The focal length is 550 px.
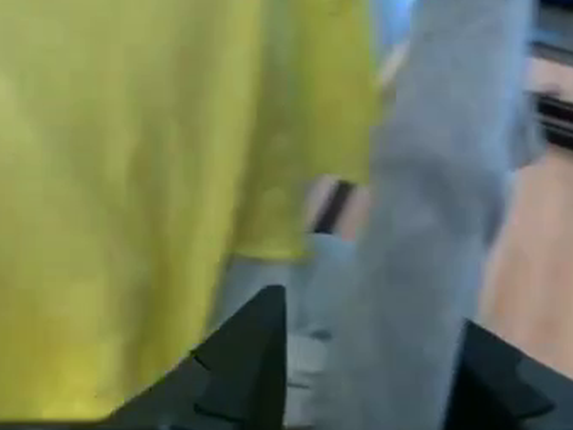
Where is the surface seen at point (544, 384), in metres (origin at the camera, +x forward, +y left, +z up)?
(0.065, -0.031, -0.020)

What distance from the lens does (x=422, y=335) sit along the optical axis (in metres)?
0.076

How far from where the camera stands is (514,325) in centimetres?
56.3

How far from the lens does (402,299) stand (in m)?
0.077

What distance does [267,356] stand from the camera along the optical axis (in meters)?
0.076

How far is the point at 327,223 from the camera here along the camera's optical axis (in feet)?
2.057

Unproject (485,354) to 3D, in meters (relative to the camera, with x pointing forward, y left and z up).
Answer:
(0.075, -0.027, -0.019)

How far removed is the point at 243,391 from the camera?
0.210 ft

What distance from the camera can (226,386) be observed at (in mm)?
66

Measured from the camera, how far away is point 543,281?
0.599 m

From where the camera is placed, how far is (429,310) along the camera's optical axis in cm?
7.7

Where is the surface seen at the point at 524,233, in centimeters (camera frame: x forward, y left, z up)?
(63.8, -27.8, -2.2)
